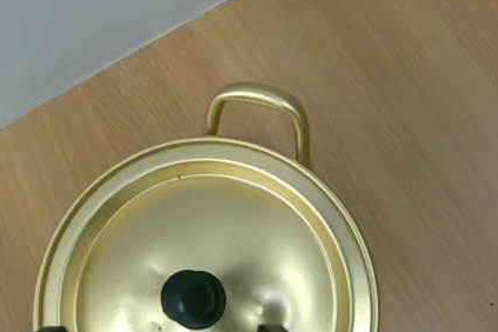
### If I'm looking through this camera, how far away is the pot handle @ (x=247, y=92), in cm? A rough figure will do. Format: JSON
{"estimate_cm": 21}

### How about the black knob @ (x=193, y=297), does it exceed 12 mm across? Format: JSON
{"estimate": true}

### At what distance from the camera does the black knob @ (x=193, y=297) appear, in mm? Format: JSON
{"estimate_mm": 194}

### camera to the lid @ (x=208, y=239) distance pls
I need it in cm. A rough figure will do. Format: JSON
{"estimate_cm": 23}

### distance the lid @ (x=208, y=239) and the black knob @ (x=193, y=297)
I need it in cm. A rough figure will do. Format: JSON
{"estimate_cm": 4}

